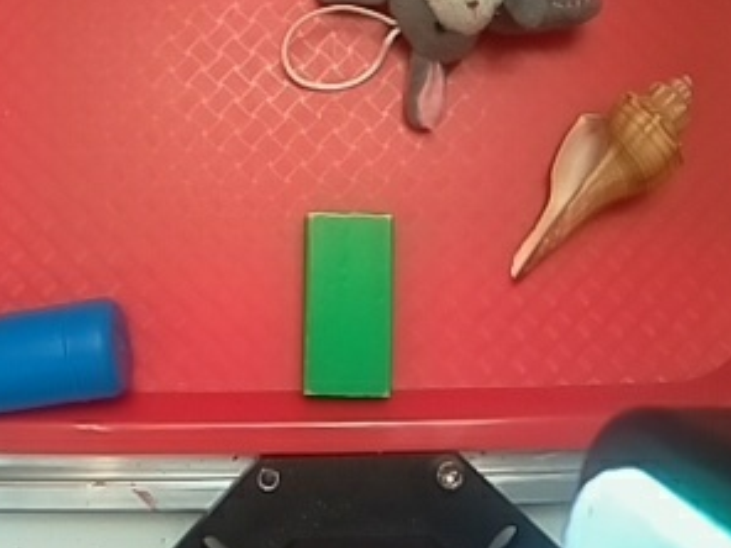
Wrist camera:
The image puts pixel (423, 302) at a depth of 0.30 m.
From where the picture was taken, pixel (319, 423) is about 0.28 m away.
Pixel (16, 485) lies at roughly 0.28 m from the camera.
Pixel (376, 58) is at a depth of 0.29 m.
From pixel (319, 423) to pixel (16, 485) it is 0.11 m.
